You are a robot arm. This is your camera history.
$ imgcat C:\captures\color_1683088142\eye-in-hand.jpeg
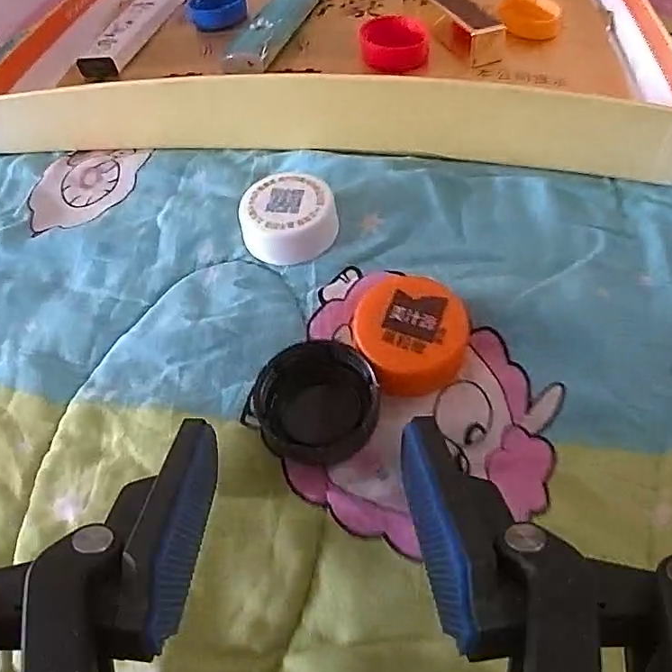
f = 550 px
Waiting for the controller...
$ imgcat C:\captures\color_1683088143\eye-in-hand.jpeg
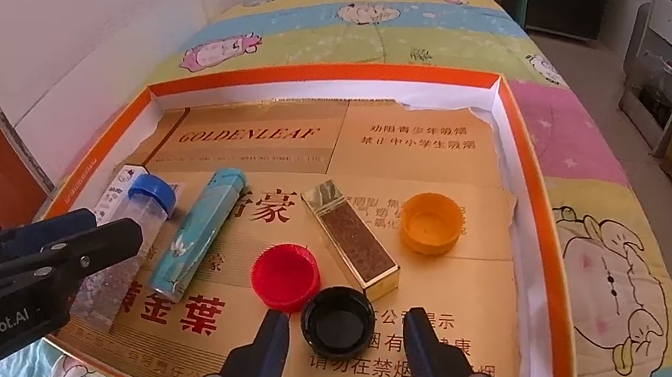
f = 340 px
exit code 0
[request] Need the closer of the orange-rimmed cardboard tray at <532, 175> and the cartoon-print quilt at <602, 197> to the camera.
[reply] the orange-rimmed cardboard tray
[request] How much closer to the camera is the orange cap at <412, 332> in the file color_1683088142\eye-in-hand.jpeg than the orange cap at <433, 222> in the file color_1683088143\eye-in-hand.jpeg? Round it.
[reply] 3 centimeters
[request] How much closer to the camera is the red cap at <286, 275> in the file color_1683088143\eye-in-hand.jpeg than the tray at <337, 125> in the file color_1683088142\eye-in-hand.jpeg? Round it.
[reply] 3 centimeters
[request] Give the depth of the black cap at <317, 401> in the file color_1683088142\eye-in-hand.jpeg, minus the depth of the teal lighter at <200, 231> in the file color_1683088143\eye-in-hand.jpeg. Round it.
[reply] -3 centimeters
